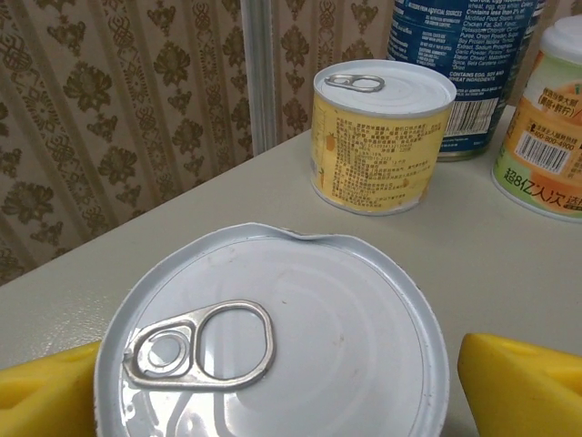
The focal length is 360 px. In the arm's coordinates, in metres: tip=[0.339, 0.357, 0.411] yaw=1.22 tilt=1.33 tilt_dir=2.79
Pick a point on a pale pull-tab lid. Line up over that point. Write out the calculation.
Pale pull-tab lid: at (175, 370)
Spot straight below the gripper: (298, 353)
Offset right in the image ≈ -0.026 m
Offset up in the image ≈ -0.014 m
Image right, in the arm's axes = (cos(yaw), sin(yaw)) = (cos(1.22), sin(1.22)) = (0.344, 0.939)
Image up, in the arm's axes = (-sin(yaw), cos(yaw)) = (-0.939, 0.344)
Move = offset right × image right + offset up × image up = -0.026 × (0.344, 0.939) + (-0.014) × (-0.939, 0.344) = (0.004, -0.029) m
Target = tip + move = (0.339, 0.357) + (0.004, -0.029) = (0.343, 0.328) m
Distance to move = √(0.004² + (-0.029)²) = 0.029 m
Lined up already (within 0.02 m)? 0.029 ≥ 0.02, so no
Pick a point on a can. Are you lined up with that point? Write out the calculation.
Can: at (380, 111)
Spot straight below the gripper: (298, 353)
Offset right in the image ≈ 0.041 m
Offset up in the image ≈ 0.110 m
Image right, in the arm's axes = (cos(yaw), sin(yaw)) = (cos(1.22), sin(1.22)) = (0.344, 0.939)
Image up, in the arm's axes = (-sin(yaw), cos(yaw)) = (-0.939, 0.344)
Move = offset right × image right + offset up × image up = 0.041 × (0.344, 0.939) + 0.110 × (-0.939, 0.344) = (-0.089, 0.076) m
Target = tip + move = (0.339, 0.357) + (-0.089, 0.076) = (0.250, 0.433) m
Distance to move = √((-0.089)² + 0.076²) = 0.117 m
Lined up (within 0.02 m)? 0.117 ≥ 0.02, so no
